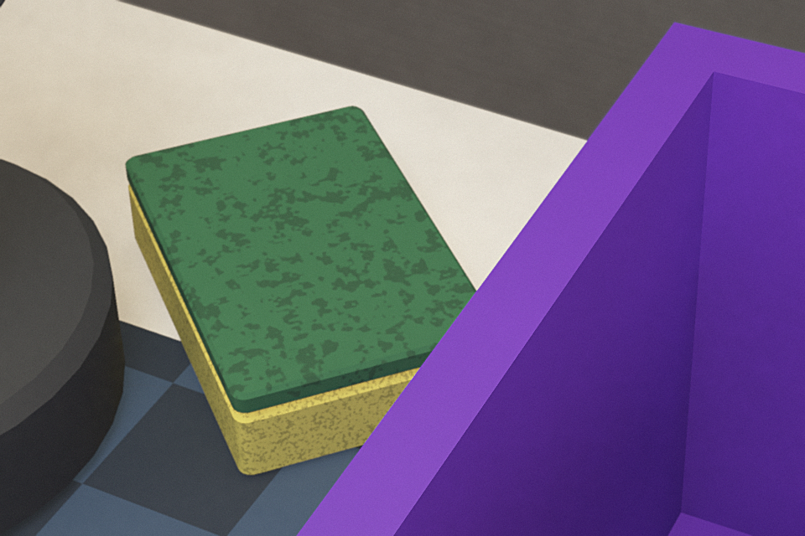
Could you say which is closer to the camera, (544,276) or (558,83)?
(544,276)

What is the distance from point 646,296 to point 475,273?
0.15 m

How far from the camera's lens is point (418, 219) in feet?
1.75

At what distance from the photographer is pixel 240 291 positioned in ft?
1.69

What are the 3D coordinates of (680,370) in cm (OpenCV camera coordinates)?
(5.7, 2.1, 45.2)

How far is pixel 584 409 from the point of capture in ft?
1.30

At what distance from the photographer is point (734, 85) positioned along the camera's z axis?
41.3cm

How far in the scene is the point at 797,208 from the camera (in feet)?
1.39

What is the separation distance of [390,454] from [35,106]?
1.028ft

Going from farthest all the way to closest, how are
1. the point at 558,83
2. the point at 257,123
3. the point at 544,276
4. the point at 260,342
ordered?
the point at 558,83
the point at 257,123
the point at 260,342
the point at 544,276

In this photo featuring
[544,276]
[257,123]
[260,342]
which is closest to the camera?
[544,276]

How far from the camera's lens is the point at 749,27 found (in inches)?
29.91

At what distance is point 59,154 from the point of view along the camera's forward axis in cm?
60.5

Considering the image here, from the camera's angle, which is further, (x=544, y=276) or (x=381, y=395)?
(x=381, y=395)

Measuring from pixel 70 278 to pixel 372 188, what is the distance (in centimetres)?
8.2

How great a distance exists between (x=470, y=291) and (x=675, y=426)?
0.235 ft

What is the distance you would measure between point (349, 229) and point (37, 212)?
74 mm

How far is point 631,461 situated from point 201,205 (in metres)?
0.15

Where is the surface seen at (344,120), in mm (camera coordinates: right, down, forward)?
(-15, -38, 567)

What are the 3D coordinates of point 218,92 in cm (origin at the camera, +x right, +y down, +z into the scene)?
(-5.2, -5.0, 62.6)

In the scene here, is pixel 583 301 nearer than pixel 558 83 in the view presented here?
Yes

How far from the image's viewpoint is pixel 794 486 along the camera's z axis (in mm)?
467

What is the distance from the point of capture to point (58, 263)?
511mm
